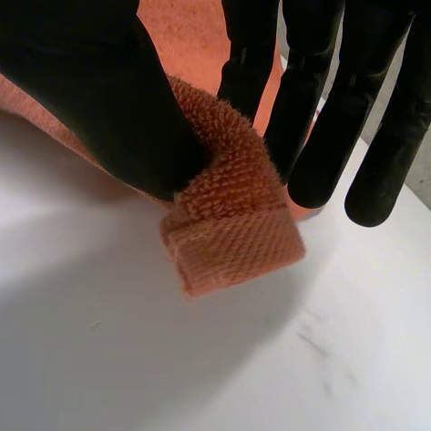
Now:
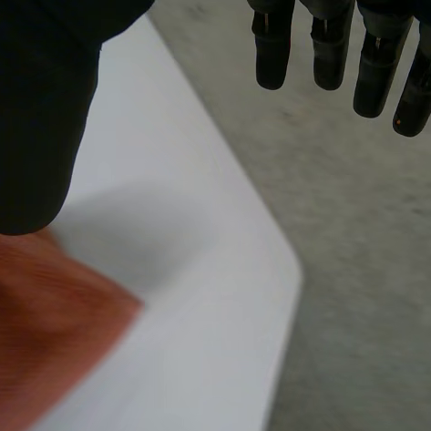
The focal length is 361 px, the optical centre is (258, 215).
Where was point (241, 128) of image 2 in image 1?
[428, 170]
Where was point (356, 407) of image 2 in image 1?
out of view
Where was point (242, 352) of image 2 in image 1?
out of view
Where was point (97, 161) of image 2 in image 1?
[319, 237]
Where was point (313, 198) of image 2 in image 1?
out of view
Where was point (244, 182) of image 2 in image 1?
out of view
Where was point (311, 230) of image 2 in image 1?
out of view
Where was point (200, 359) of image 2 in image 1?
out of view
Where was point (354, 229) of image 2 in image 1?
out of view
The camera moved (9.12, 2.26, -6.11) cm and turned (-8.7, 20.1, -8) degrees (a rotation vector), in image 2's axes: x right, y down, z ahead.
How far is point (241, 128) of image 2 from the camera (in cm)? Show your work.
Match in image 1: (428, 170)
Lens distortion: small
With the camera's turn undone = (428, 170) rotated by (8.7, -20.1, 8) degrees = (301, 134)
Shift in x = 301 − 241 = 60 px
Pixels from centre = 301 − 258 = 43 px
Depth = (focal length × move right − pixels from centre × move ahead) ÷ shift = (361 × 9.12 − 43 × (-6.11)) ÷ 60 = (3292.32 − (-262.73)) ÷ 60 = 3555.05 ÷ 60 = 59.3 cm
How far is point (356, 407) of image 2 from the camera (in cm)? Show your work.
Match in image 1: out of view, so can't triangulate
Depth ≈ 70.9 cm
